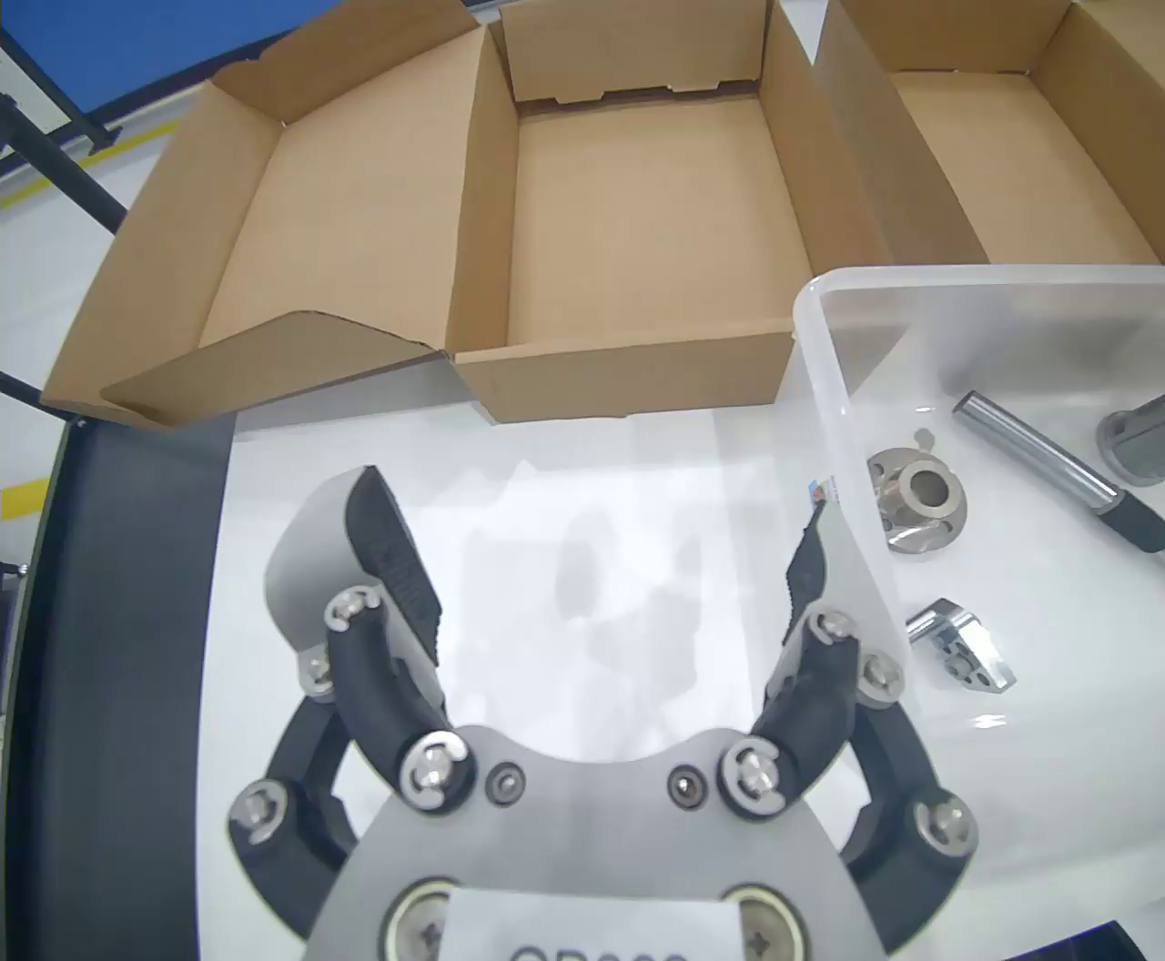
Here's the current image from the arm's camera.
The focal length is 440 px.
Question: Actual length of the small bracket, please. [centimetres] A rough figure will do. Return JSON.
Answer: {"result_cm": 5}

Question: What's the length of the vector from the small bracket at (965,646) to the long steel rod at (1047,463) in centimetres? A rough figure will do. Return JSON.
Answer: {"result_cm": 11}

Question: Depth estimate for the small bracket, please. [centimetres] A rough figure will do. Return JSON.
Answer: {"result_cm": 18}

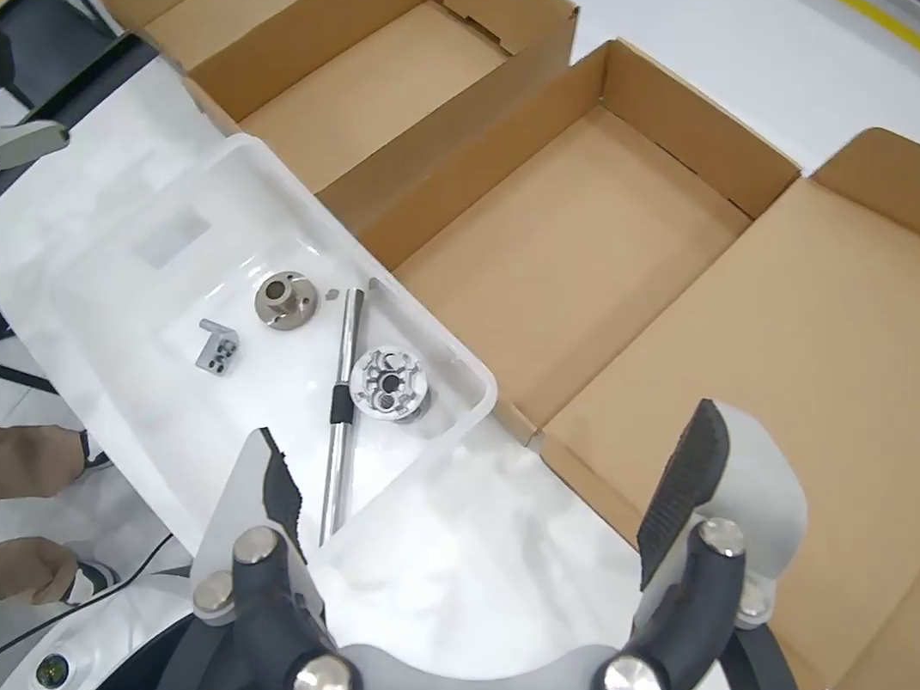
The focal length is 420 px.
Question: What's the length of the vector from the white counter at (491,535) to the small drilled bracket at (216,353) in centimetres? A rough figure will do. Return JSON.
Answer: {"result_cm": 28}

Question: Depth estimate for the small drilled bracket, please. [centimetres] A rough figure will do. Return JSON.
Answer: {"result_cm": 35}

